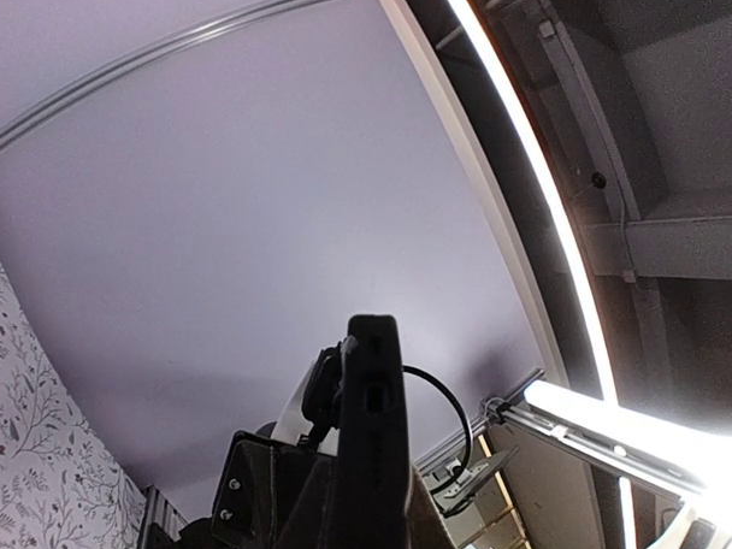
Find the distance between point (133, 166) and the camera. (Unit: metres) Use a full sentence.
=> From the viewpoint of this photo, point (133, 166) is 0.65 m away.
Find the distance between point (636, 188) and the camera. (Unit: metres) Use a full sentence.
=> From the viewpoint of this photo, point (636, 188) is 2.01 m away.
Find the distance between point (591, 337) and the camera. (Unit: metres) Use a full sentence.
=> From the viewpoint of this photo, point (591, 337) is 2.24 m away.
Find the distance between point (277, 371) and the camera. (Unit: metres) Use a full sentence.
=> From the viewpoint of this photo, point (277, 371) is 0.76 m away.
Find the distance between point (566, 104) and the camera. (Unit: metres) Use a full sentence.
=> From the viewpoint of this photo, point (566, 104) is 2.31 m away.
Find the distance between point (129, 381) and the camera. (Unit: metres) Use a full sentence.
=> From the viewpoint of this photo, point (129, 381) is 0.65 m away.
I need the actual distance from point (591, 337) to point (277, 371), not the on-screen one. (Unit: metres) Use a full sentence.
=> A string stretched from point (591, 337) to point (277, 371) would measure 2.15 m.
